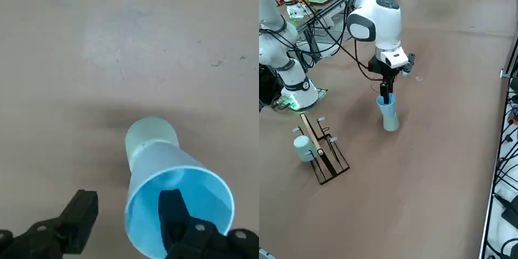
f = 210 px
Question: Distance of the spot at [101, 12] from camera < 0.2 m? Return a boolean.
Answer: false

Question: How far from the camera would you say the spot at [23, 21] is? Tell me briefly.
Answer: Looks like 0.267 m.

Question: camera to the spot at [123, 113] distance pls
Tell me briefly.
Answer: Its depth is about 0.289 m.

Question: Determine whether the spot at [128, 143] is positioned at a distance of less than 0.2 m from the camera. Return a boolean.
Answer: false

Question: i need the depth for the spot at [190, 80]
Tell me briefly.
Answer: That's 0.275 m.

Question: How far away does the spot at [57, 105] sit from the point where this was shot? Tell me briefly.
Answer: The camera is 0.290 m from the spot at [57, 105].

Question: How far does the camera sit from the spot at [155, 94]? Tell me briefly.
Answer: 0.281 m.

